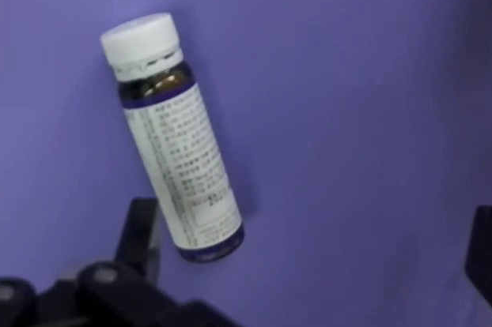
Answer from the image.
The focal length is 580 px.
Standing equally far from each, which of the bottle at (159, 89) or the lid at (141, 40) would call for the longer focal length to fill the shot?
The lid
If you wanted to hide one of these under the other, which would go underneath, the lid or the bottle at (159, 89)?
The lid
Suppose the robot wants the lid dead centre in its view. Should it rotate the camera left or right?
Left
